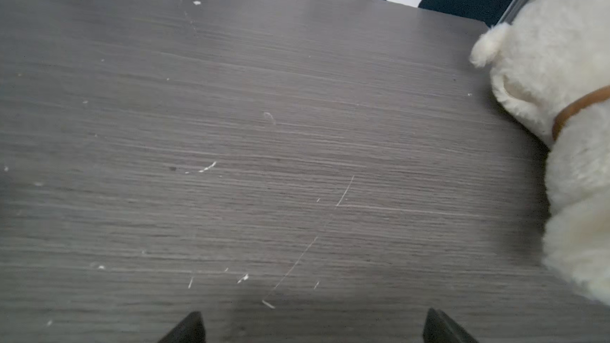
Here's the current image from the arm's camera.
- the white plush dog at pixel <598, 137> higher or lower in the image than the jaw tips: Higher.
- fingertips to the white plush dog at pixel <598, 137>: 18 centimetres.
